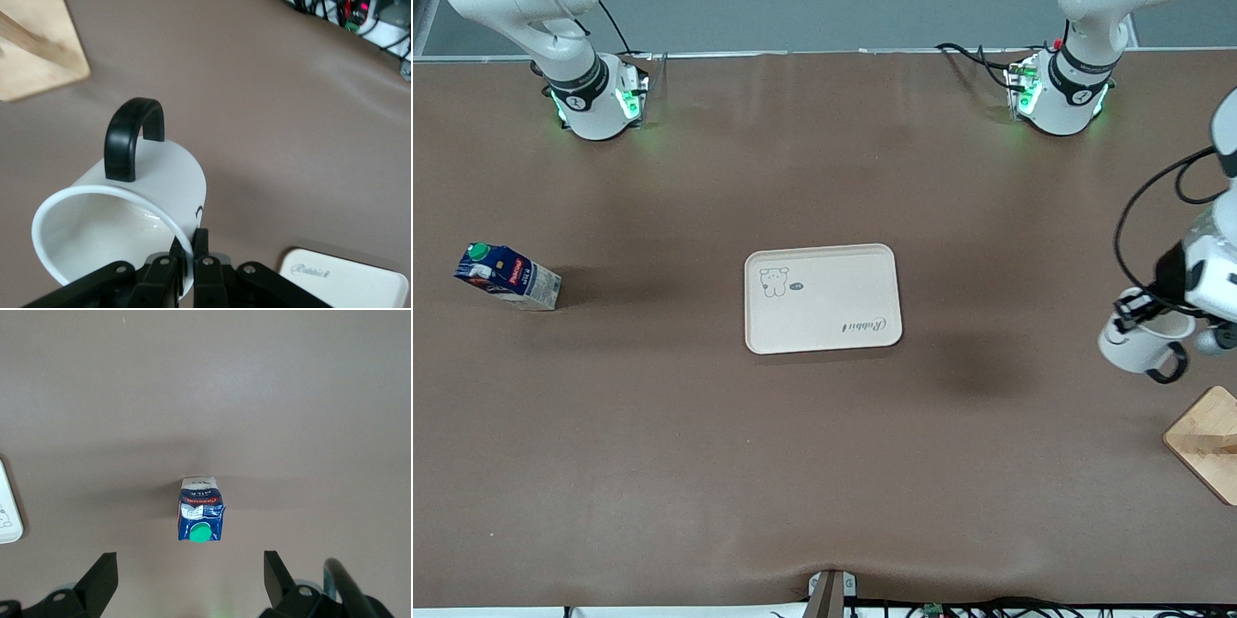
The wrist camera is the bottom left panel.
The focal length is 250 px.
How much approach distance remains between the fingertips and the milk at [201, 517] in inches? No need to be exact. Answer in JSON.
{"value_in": 8}
